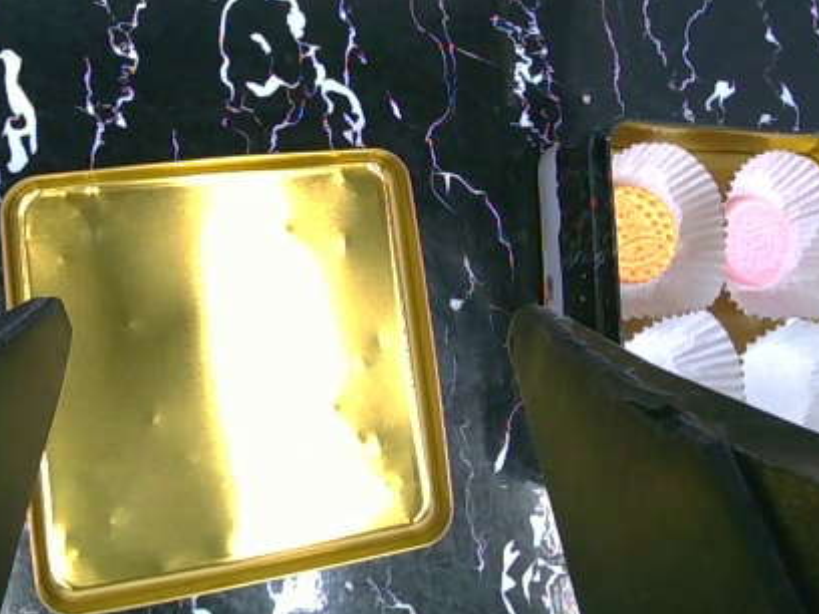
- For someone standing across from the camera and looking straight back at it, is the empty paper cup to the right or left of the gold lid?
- left
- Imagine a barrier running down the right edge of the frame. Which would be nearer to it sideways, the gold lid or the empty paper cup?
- the empty paper cup
